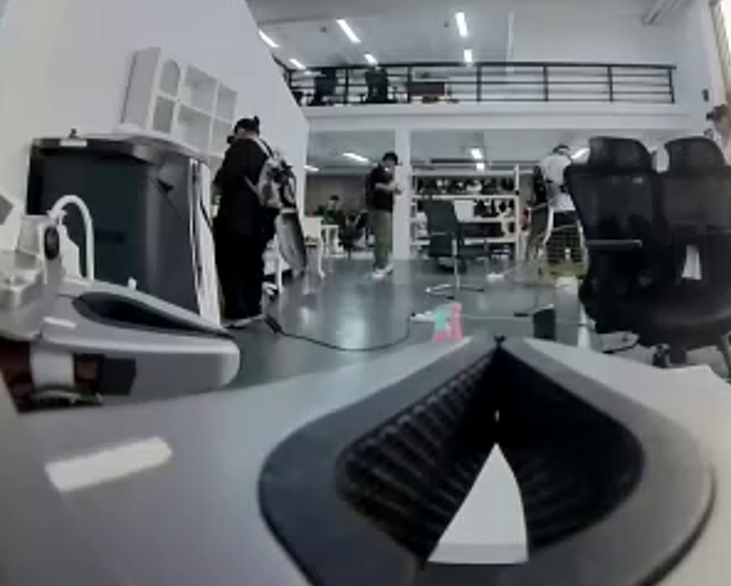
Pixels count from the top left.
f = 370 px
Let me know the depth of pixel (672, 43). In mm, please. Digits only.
3973
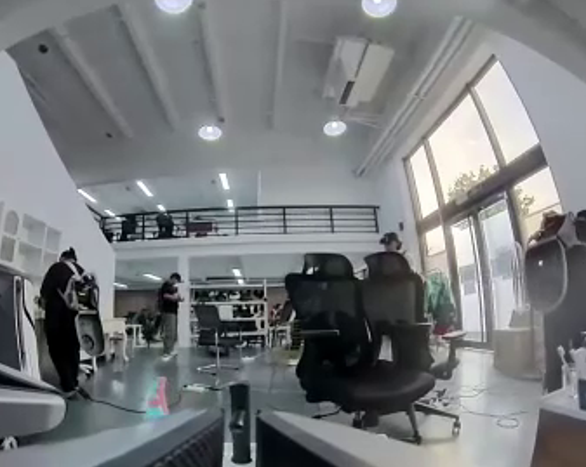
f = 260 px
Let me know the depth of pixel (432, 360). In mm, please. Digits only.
1368
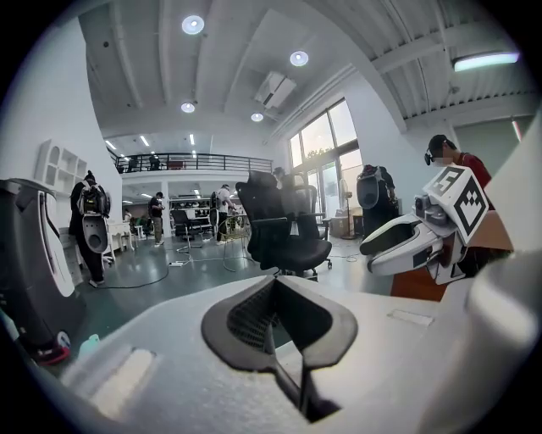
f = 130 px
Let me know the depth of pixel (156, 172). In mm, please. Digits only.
3833
